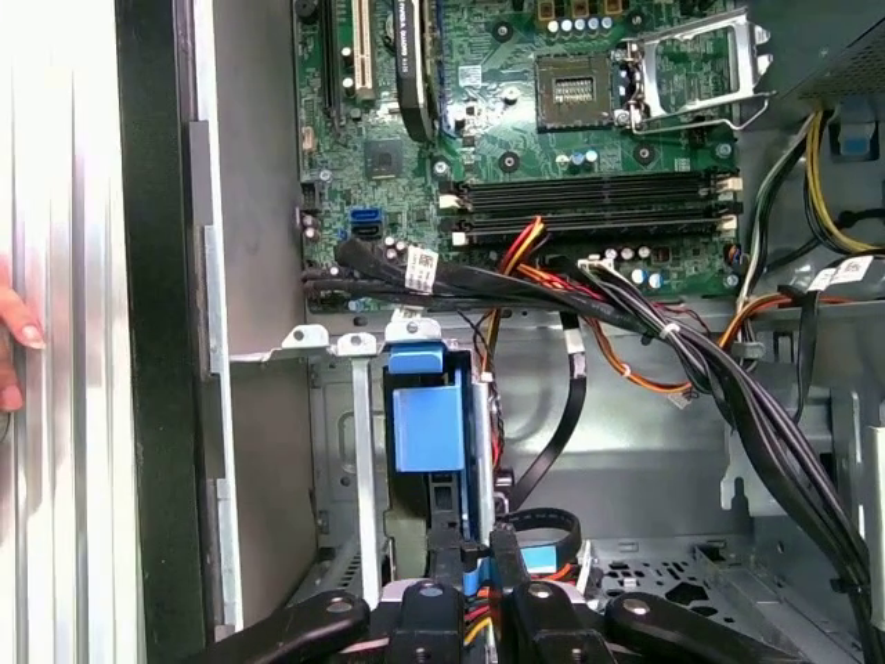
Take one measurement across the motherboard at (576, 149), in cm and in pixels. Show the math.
Physical size: about 24.1 cm
Edges: (300, 149), (734, 149)
Size in pixels = 734 - 300 = 434 px
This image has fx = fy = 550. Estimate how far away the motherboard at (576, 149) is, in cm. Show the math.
Depth = focal length * physical size / size in pixels = 550 * 24.1 / 434 = 30.5 cm
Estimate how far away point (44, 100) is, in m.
0.343
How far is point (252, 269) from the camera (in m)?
0.249
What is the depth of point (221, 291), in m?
0.165
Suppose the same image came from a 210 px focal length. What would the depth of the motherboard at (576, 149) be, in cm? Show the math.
Depth = focal length * physical size / size in pixels = 210 * 24.1 / 434 = 11.7 cm
